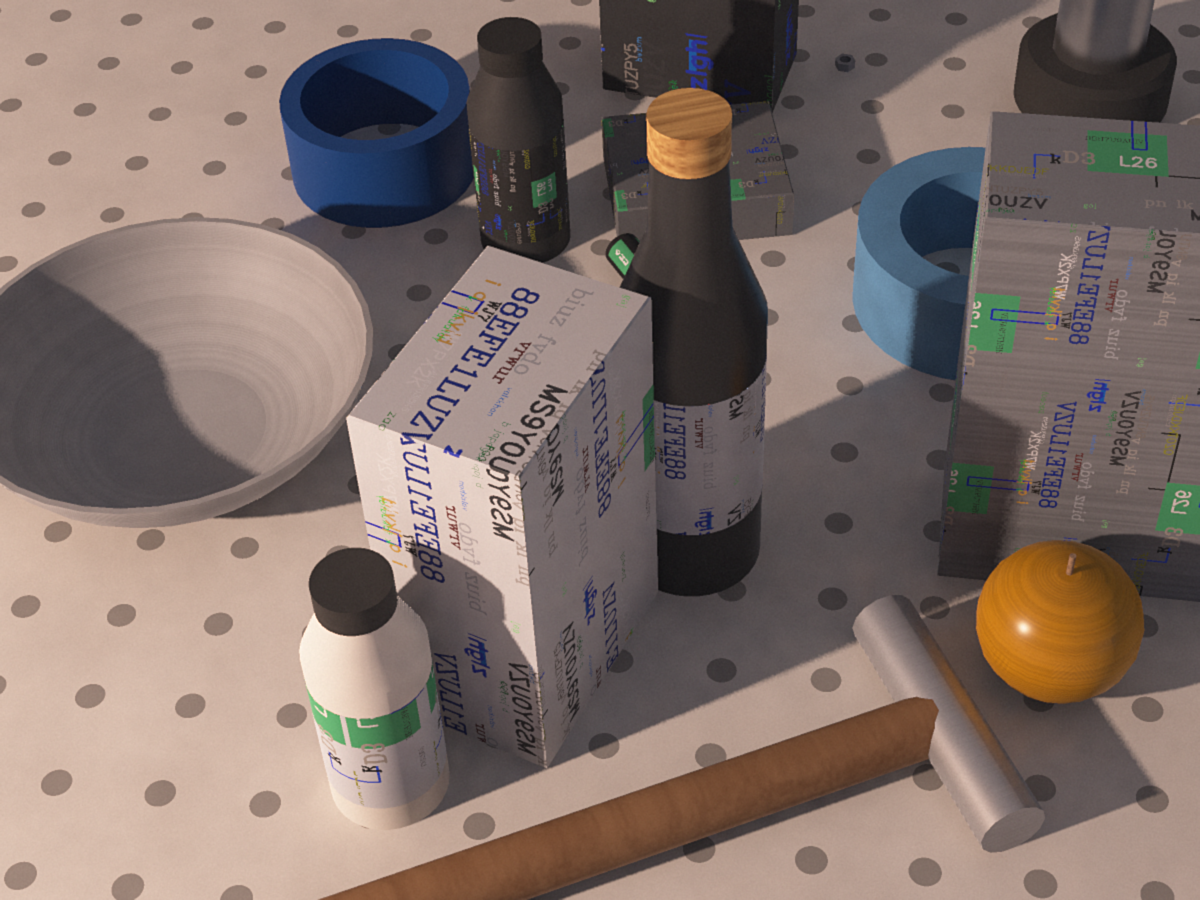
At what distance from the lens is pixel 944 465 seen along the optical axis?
0.90 meters

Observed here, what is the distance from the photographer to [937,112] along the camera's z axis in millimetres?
1078

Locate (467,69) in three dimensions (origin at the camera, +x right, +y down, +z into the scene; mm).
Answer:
(-74, -211, 1120)

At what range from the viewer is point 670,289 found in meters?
0.74

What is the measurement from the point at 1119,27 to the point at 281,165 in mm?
438

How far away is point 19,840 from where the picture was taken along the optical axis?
0.78 metres

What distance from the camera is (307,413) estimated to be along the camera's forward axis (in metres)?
0.92

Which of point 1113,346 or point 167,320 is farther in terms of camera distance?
point 167,320

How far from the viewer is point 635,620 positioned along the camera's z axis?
2.756ft

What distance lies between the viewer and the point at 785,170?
1.00 metres

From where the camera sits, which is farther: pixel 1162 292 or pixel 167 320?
pixel 167 320

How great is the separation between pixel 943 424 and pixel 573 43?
1.147 feet

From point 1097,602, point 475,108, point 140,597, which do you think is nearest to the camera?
point 1097,602

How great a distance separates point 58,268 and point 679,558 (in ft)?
1.09

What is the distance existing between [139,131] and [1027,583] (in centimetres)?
56.5

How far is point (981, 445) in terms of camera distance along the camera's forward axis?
2.613ft

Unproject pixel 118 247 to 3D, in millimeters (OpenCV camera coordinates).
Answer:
(-229, -96, 956)
